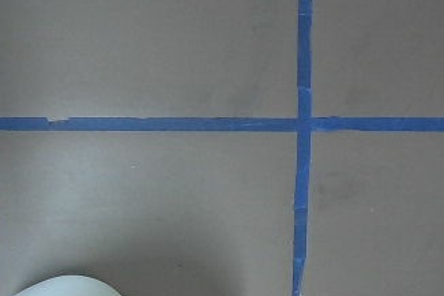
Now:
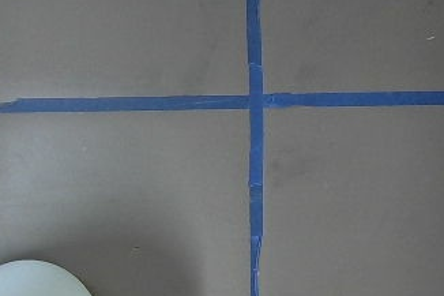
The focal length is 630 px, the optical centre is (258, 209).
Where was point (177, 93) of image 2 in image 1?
[226, 115]
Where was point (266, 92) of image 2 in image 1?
[314, 115]
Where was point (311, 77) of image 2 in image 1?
[359, 101]
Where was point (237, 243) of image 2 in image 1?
[280, 265]
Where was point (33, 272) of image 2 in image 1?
[78, 287]
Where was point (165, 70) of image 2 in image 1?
[214, 92]
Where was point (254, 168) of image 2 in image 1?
[299, 191]
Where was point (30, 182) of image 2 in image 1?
[79, 198]
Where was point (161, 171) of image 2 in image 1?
[207, 191]
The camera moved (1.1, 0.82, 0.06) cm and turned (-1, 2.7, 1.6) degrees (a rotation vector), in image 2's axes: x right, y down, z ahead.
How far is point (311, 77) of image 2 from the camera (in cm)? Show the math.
In image 1: (359, 101)
Lens distortion: small
With the camera's turn undone = (359, 101) rotated by (1, -2.7, -1.6) degrees = (326, 88)
Parallax in x = 326 - 311 = 15 px
Pixels from centre = 326 - 258 = 68 px
Depth = (focal length * move right - pixels from centre * move ahead) / parallax = (630 * 1.1 - 68 * 0.06) / 15 = (693 - 4.08) / 15 = 688.92 / 15 = 45.9 cm
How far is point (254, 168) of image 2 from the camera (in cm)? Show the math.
In image 1: (299, 191)
Lens distortion: small
With the camera's turn undone = (299, 191) rotated by (1, -2.7, -1.6) degrees = (269, 179)
Parallax in x = 269 - 254 = 15 px
Pixels from centre = 269 - 258 = 11 px
Depth = (focal length * move right - pixels from centre * move ahead) / parallax = (630 * 1.1 - 11 * 0.06) / 15 = (693 - 0.66) / 15 = 692.34 / 15 = 46.2 cm
